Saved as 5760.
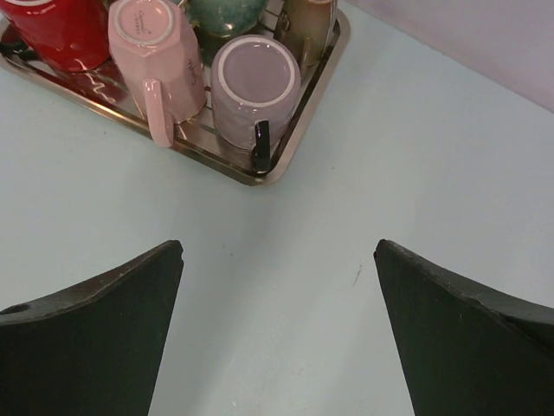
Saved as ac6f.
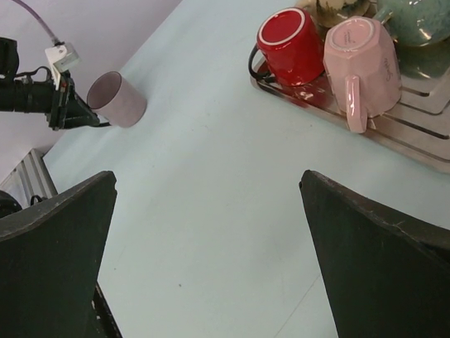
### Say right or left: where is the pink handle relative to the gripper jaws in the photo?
right

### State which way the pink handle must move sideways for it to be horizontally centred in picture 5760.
right

